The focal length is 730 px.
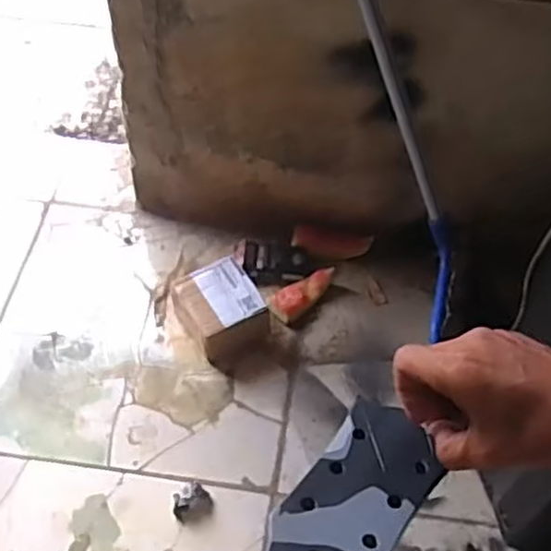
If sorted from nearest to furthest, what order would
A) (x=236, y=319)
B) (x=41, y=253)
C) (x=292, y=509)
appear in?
(x=292, y=509) < (x=236, y=319) < (x=41, y=253)

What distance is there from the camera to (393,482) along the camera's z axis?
0.450 meters

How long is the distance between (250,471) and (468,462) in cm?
46.9

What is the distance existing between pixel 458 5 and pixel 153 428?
60.2 centimetres

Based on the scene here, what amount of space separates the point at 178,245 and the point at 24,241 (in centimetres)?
22.1

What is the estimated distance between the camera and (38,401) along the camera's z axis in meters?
0.922

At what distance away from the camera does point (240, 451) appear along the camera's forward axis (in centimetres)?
88.7

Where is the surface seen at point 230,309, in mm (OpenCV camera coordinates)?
(-57, 45, 933)

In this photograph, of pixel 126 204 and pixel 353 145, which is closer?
pixel 353 145

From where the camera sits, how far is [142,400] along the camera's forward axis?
0.927m

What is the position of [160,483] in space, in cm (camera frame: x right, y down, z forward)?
(-13.6, 24.6, 85.1)

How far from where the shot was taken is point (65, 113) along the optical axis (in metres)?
1.296

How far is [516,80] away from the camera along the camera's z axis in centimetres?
85.8

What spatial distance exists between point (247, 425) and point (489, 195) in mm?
437

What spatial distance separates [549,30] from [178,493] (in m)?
0.658

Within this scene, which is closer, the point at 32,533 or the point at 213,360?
the point at 32,533

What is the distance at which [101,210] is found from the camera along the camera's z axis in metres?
1.109

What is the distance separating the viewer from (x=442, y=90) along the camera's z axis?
897mm

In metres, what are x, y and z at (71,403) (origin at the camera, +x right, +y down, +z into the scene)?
(-0.257, 0.163, 0.921)

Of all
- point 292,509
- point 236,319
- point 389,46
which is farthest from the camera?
point 236,319

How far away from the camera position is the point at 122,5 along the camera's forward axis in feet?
2.835

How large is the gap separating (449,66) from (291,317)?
37.1 cm

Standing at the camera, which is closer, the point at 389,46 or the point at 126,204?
the point at 389,46
